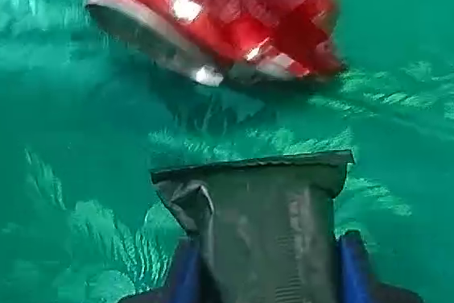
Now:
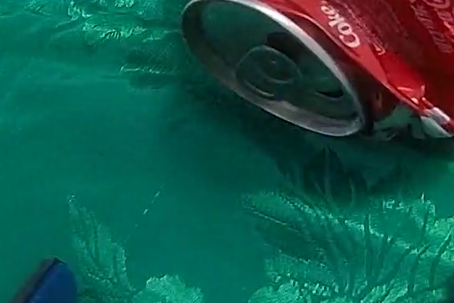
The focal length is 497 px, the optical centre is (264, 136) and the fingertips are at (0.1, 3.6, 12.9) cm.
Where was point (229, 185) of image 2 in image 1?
[133, 130]
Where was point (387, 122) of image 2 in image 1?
[240, 74]
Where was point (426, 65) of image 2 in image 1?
[270, 25]
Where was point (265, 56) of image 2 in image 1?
[148, 34]
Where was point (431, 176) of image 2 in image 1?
[294, 109]
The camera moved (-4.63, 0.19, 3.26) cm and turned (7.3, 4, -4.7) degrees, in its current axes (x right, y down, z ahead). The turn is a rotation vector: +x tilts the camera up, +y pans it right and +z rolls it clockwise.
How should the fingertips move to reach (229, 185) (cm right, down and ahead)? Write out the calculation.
Match in image 1: (133, 130)
Lens distortion: small
Without the rotation = (133, 130) rotated by (-7.3, -4, 4.7) degrees = (93, 182)
Parallax in x = 93 − 229 = -136 px
Pixels from centre = 93 − 264 = -171 px
Depth = (focal length × move right − pixels from centre × move ahead) / parallax = (497 × (-4.63) − (-171) × 3.26) / (-136) = (-2301.11 − (-557.46)) / (-136) = -1743.65 / (-136) = 12.8 cm
Right of the camera = (x − centre x) × depth / focal length = (229 − 264) × 12.8 / 497 = -0.9 cm
Down from the camera = (y − centre y) × depth / focal length = (185 − 136) × 12.8 / 497 = 1.3 cm
Offset = (right, down, depth) − fingertips = (-0.9, 1.3, 12.8) − (0.1, 3.6, 12.9) = (-1.0, -2.3, -0.1) cm
Between the fingers? no
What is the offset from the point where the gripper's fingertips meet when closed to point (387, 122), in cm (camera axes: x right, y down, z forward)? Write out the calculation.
Match in image 1: (240, 74)
Lens distortion: small
Without the rotation = (240, 74) rotated by (-7.3, -4, 4.7) degrees = (208, 134)
Parallax in x = 208 − 387 = -179 px
Pixels from centre = 208 − 264 = -56 px
Depth = (focal length × move right − pixels from centre × move ahead) / parallax = (497 × (-4.63) − (-56) × 3.26) / (-179) = (-2301.11 − (-182.56)) / (-179) = -2118.55 / (-179) = 11.8 cm
Right of the camera = (x − centre x) × depth / focal length = (387 − 264) × 11.8 / 497 = 2.9 cm
Down from the camera = (y − centre y) × depth / focal length = (122 − 136) × 11.8 / 497 = -0.3 cm
Offset = (right, down, depth) − fingertips = (2.9, -0.3, 11.8) − (0.1, 3.6, 12.9) = (2.8, -3.9, -1.1) cm
Between the fingers? no
